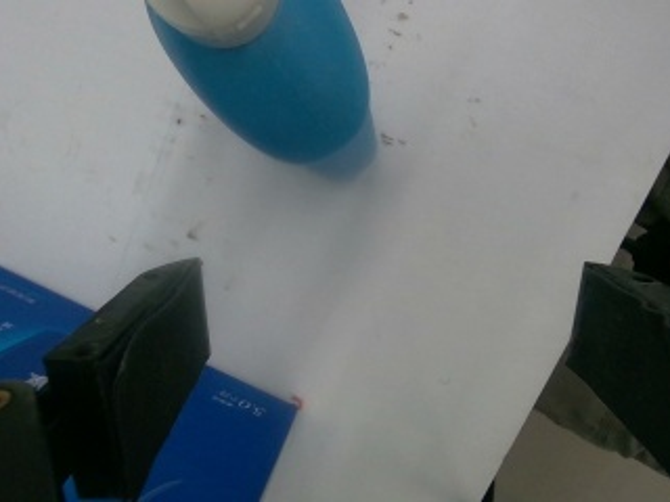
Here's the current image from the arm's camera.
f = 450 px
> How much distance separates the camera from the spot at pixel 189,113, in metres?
I'd say 0.299 metres.
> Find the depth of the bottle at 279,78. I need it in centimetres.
It's about 12.5 centimetres away.
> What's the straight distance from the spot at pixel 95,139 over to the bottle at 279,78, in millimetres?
roughly 237 millimetres
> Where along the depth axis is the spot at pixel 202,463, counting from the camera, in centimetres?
I'd estimate 23.0 centimetres.
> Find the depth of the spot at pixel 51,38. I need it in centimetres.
I'd say 30.3 centimetres.
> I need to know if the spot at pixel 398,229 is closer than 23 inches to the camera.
yes
